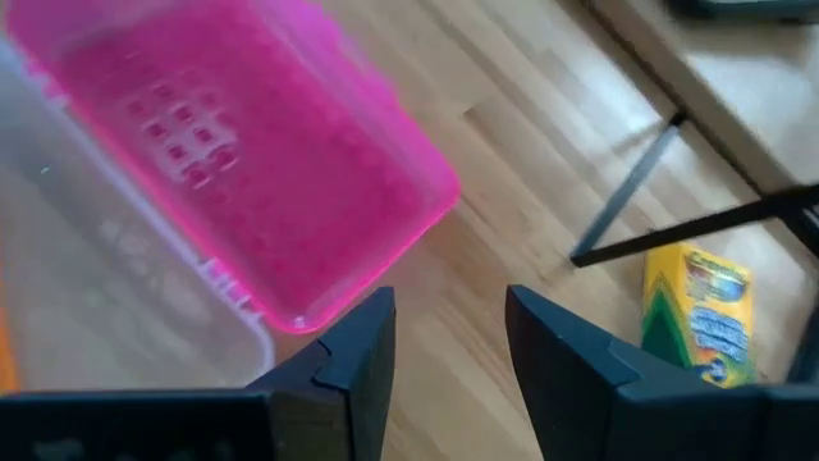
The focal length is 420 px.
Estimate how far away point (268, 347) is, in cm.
19.1
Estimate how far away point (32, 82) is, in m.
0.189
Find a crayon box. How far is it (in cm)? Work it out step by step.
Pixel: (698, 314)
Endpoints: (643, 315), (751, 315)
Apparent size = 751 - 643 = 108 px
Physical size ≈ 7.9 cm
Distance from the camera = focal length · physical size / apparent size = 420 · 7.9 / 108 = 30.7 cm
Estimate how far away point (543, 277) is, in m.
0.293
